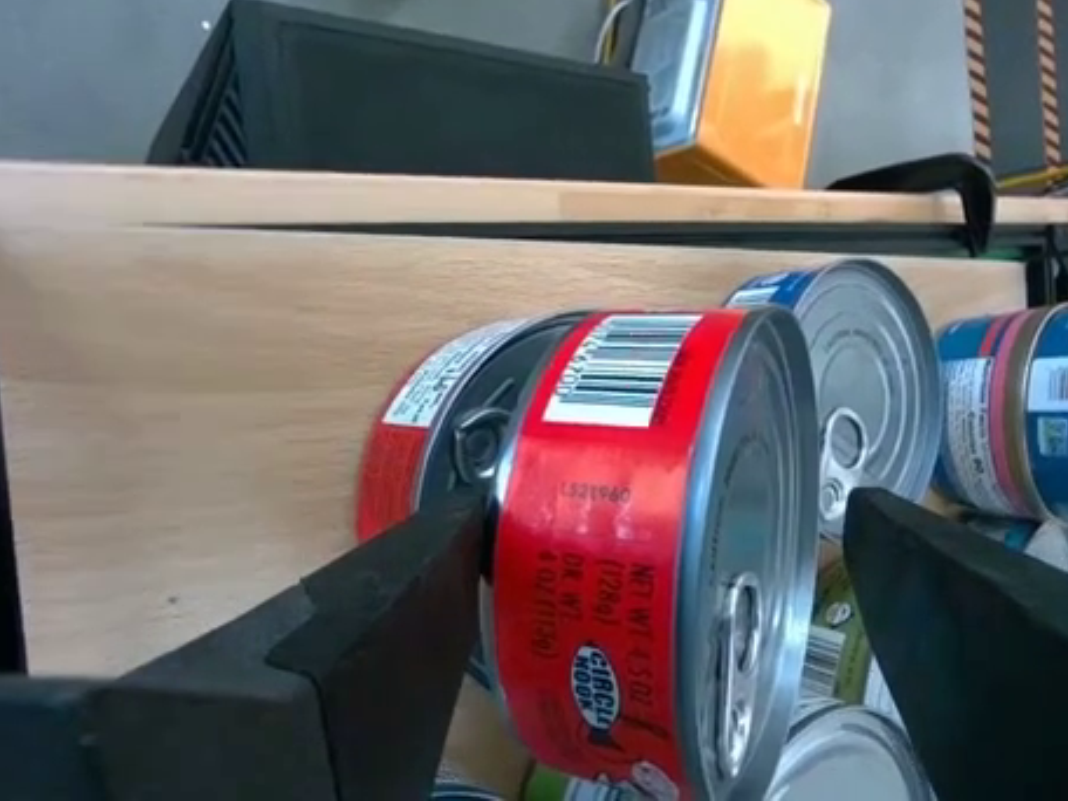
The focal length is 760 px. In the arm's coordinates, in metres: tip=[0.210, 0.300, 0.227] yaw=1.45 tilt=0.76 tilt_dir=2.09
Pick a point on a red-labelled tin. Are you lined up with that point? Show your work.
Red-labelled tin: at (649, 542)
Spot straight below the gripper: (669, 518)
Offset right in the picture ~ -0.013 m
Offset up in the picture ~ -0.001 m
Picture right, in the arm's axes = (cos(yaw), sin(yaw)) = (cos(1.45), sin(1.45)) = (0.121, 0.993)
Picture up, in the arm's axes = (-sin(yaw), cos(yaw)) = (-0.993, 0.121)
Move = offset right * picture right + offset up * picture up = -0.013 * (0.121, 0.993) + (-0.001) * (-0.993, 0.121) = (-0.001, -0.013) m
Goal = tip + move = (0.210, 0.300) + (-0.001, -0.013) = (0.209, 0.287) m
Length of the move = sqrt((-0.001)**2 + (-0.013)**2) = 0.013 m
Lined up (within 0.02 m)? 0.013 < 0.02, so yes
